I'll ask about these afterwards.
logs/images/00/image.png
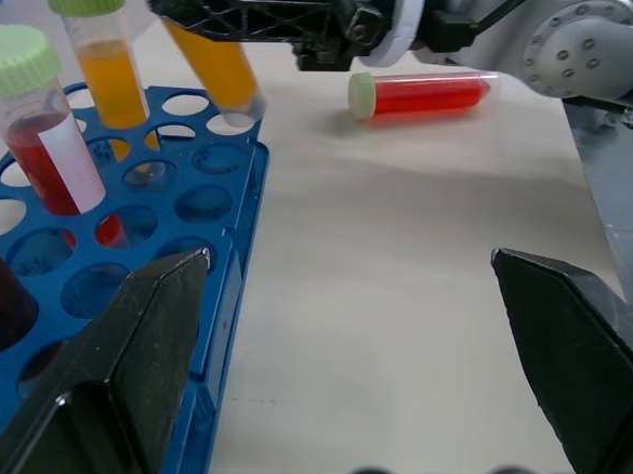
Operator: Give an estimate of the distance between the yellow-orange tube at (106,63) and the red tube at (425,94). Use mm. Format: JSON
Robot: {"value_mm": 220}
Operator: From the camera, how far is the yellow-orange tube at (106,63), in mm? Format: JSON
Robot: {"value_mm": 219}
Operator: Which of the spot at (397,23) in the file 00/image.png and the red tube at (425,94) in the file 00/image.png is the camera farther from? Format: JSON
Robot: {"value": "red tube at (425,94) in the file 00/image.png"}
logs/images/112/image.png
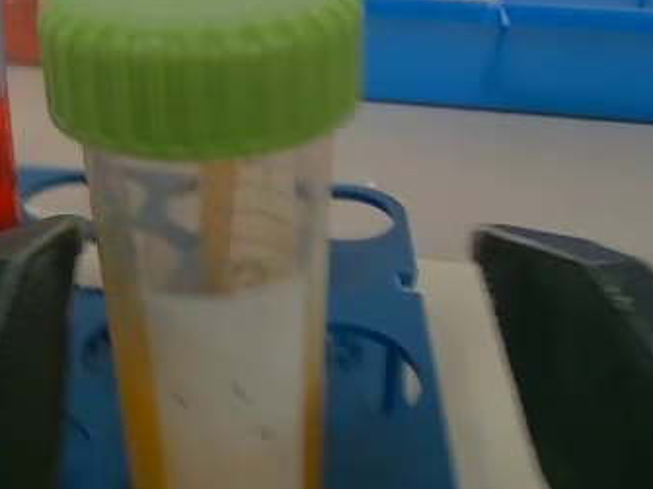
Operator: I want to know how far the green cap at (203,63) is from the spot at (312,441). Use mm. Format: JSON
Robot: {"value_mm": 56}
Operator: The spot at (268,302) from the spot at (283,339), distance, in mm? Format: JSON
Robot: {"value_mm": 6}
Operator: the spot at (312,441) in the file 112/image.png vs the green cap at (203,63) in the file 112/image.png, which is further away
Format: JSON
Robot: {"value": "spot at (312,441) in the file 112/image.png"}
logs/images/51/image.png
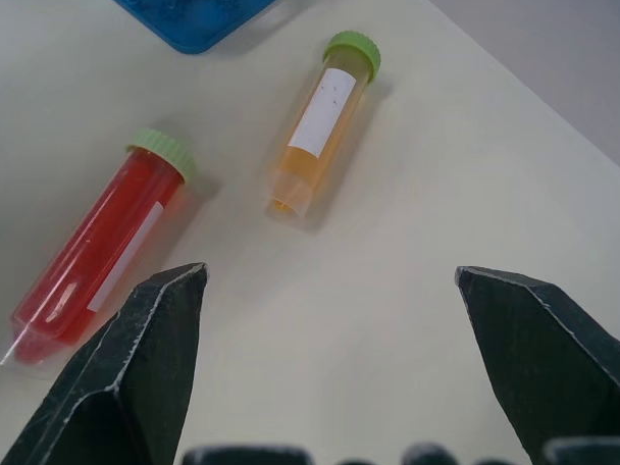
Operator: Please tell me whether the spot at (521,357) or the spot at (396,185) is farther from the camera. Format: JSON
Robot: {"value": "spot at (396,185)"}
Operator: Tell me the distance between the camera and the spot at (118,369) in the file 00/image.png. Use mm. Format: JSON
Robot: {"value_mm": 58}
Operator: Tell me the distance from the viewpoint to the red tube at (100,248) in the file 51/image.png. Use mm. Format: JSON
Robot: {"value_mm": 182}
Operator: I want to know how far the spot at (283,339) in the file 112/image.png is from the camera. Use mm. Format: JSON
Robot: {"value_mm": 92}
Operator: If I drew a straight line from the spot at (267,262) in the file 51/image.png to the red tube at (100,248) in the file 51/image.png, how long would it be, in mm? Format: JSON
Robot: {"value_mm": 82}
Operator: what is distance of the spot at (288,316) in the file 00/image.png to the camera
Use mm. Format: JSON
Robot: {"value_mm": 216}
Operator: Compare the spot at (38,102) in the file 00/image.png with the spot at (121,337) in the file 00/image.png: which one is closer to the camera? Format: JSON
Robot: {"value": "spot at (121,337) in the file 00/image.png"}
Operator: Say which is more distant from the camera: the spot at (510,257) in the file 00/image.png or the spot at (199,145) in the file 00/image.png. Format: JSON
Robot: {"value": "spot at (199,145) in the file 00/image.png"}
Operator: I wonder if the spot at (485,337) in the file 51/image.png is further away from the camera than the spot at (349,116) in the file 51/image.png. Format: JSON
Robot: {"value": false}
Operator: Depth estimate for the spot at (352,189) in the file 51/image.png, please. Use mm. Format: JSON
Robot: {"value_mm": 244}
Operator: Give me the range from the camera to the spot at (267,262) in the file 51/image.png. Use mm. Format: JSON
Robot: {"value_mm": 218}
